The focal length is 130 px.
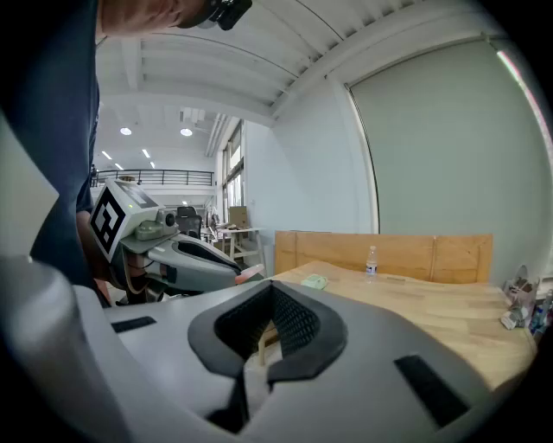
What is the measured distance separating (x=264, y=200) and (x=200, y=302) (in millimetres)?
2182

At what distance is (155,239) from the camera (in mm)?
126

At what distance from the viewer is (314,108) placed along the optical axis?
4.072 ft

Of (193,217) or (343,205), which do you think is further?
(193,217)

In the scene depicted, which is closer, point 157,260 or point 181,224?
point 157,260

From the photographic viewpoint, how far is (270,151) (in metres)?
2.019

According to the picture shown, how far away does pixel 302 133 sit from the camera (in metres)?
1.437

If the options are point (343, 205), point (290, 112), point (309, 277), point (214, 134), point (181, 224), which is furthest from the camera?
point (214, 134)

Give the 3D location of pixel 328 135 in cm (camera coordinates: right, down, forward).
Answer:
(53.3, -85.7, 114.8)

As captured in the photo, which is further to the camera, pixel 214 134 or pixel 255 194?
pixel 214 134

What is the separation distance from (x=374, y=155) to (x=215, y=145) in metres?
7.117

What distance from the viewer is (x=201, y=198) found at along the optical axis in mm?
6129

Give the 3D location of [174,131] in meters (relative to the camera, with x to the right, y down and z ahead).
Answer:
(-4.875, -4.165, 4.570)

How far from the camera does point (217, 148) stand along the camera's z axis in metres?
5.927

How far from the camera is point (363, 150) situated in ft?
3.032

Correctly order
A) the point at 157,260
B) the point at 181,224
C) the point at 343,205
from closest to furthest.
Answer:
the point at 157,260
the point at 343,205
the point at 181,224

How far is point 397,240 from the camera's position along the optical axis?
2.265ft

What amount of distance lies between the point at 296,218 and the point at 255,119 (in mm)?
1704

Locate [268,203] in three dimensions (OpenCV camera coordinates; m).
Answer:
(-0.134, -0.255, 2.108)

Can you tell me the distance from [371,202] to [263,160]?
190.0 centimetres

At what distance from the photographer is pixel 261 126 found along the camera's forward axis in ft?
7.490

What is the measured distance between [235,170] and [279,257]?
12.324ft

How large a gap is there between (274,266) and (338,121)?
6.288 feet
